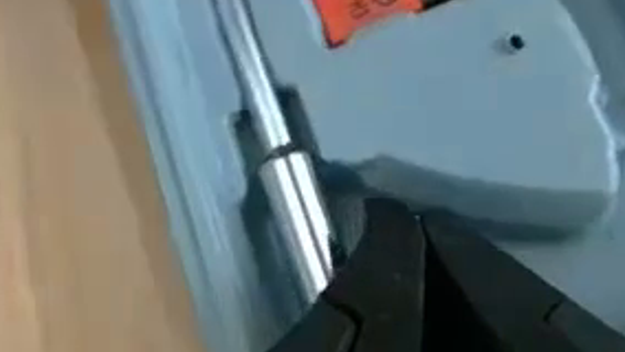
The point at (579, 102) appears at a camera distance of 11 centimeters.
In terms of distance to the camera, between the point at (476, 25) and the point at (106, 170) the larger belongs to the point at (106, 170).
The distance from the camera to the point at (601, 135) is 11 centimeters.
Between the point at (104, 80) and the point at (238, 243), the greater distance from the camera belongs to the point at (104, 80).
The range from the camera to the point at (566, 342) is 7 centimeters.
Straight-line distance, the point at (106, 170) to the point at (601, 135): 10 centimeters.
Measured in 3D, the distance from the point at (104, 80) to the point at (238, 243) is 6 centimeters.
